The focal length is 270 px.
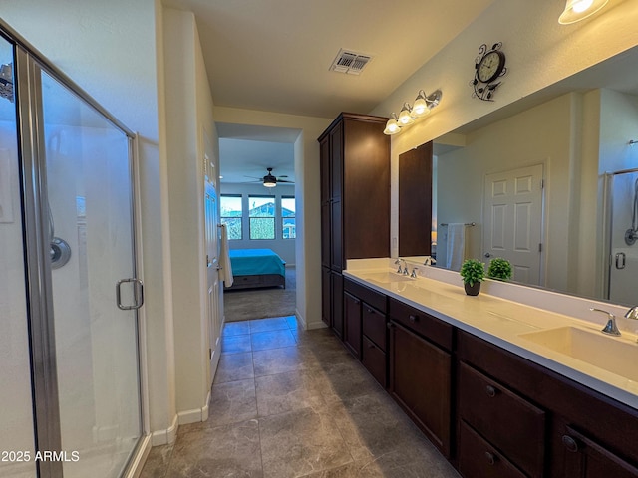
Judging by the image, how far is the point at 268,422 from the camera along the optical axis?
183cm

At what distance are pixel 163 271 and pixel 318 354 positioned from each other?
1.80 m

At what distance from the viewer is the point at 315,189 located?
3451 millimetres

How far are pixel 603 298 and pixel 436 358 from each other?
0.79 metres

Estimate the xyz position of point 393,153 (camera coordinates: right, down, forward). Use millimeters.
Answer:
(773, -888, 2787)

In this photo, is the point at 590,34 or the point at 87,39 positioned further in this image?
the point at 87,39

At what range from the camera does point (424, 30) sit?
1.88 m

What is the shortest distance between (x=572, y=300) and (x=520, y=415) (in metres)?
0.67

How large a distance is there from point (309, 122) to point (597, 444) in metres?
3.44

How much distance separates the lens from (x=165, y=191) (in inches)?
66.4

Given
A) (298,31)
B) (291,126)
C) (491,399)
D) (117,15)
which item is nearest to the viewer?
(491,399)

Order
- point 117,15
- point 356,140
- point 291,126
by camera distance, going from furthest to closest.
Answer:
1. point 291,126
2. point 356,140
3. point 117,15

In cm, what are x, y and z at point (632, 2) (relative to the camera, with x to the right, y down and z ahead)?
(126, -95, 108)

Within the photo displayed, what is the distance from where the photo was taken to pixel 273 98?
288 centimetres

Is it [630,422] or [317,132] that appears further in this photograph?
[317,132]

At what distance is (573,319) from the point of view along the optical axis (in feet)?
4.21

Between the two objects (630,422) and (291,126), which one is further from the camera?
(291,126)

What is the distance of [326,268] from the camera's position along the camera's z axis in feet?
10.8

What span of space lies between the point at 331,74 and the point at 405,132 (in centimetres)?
88

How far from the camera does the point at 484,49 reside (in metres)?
1.74

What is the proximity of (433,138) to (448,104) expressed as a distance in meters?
0.27

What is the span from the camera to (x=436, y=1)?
1.63m

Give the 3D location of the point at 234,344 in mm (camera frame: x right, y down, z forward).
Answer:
(-961, 1200, 3055)
